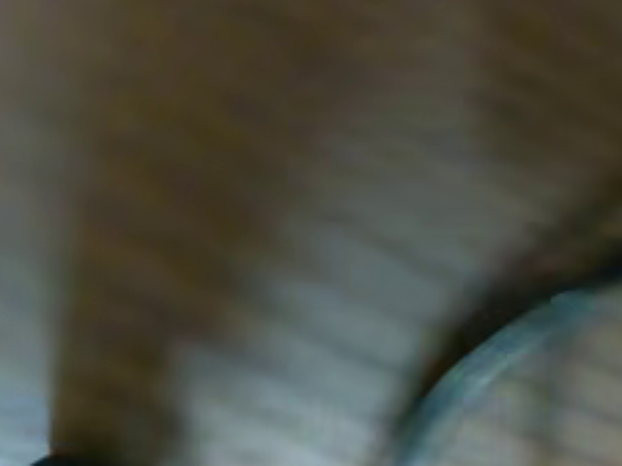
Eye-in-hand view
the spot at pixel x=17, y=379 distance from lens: 9 cm.
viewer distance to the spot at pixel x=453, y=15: 7 cm.
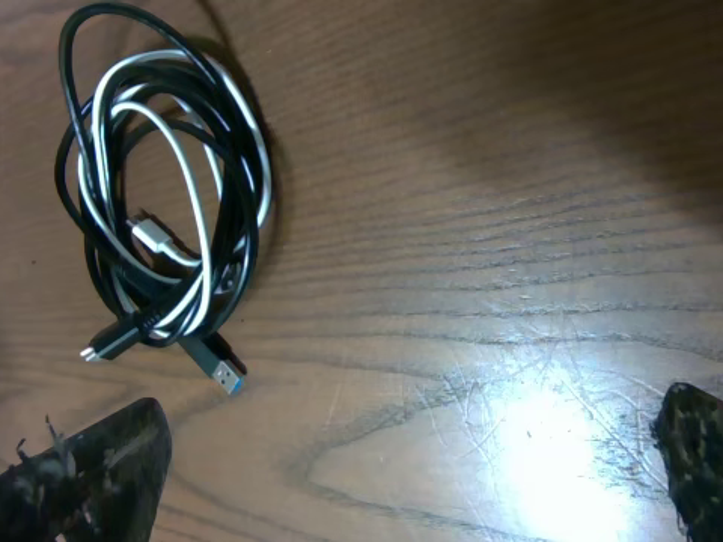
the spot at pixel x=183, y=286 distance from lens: 22 cm.
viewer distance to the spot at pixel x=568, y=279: 15 cm.
